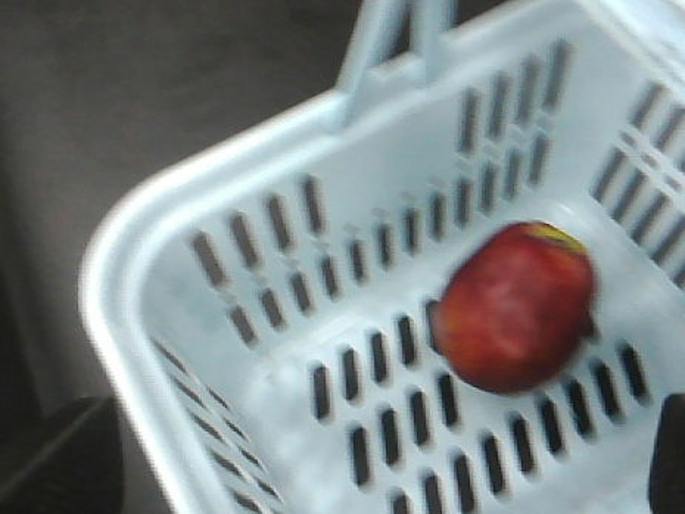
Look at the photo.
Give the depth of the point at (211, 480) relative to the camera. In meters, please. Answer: 0.238
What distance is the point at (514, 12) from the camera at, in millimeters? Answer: 292
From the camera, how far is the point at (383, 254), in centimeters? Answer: 39.2
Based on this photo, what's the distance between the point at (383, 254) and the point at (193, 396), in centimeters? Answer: 15.1
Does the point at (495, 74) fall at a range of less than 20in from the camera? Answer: yep
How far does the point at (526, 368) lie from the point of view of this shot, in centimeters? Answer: 32.9
